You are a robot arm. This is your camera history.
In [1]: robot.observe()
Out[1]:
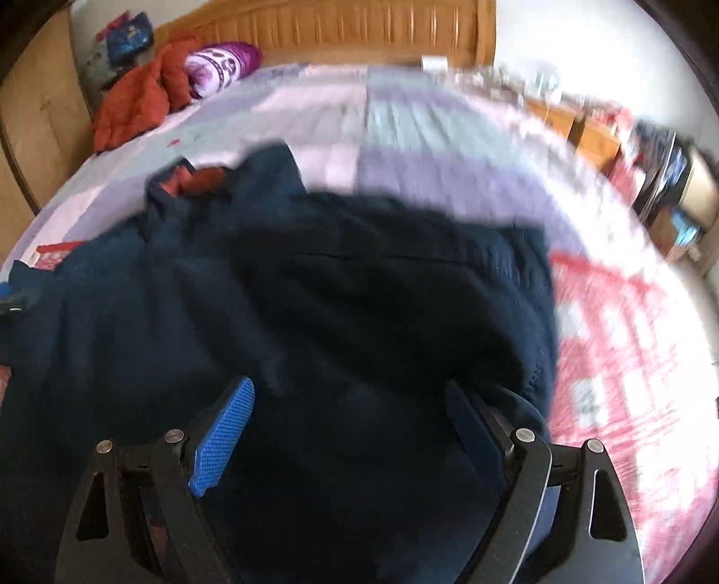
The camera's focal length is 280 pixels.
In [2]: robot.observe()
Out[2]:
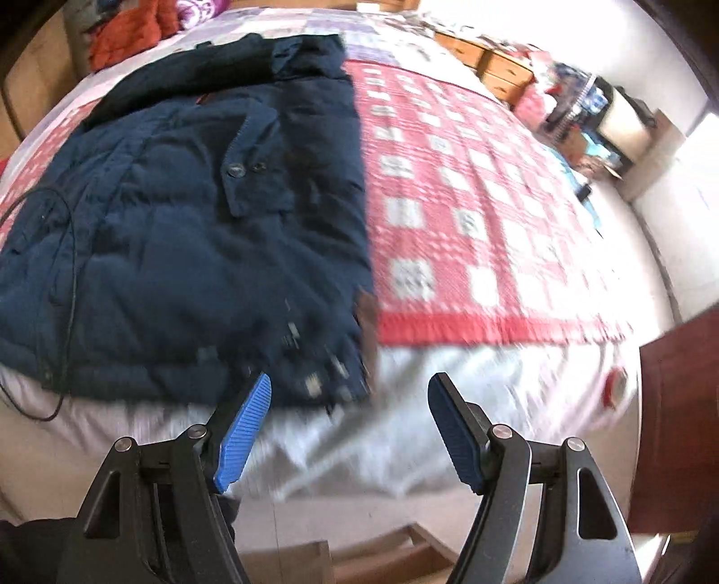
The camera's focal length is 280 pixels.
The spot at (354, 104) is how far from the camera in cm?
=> 30.6
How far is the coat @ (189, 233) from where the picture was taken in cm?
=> 19.0
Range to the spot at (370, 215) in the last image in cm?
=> 26.7
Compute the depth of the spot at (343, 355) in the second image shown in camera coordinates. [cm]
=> 16.2
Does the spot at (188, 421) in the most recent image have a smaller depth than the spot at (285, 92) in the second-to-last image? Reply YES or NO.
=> YES
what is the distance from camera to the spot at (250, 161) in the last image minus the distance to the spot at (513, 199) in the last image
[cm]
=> -9.9
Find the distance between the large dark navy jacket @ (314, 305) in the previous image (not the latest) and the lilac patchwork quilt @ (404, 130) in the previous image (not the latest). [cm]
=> 43.8
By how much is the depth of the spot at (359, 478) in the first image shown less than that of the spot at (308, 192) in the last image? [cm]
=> 12.9
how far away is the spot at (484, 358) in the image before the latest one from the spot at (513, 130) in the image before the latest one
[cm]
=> 70.5
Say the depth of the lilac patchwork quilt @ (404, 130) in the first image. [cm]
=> 43.2
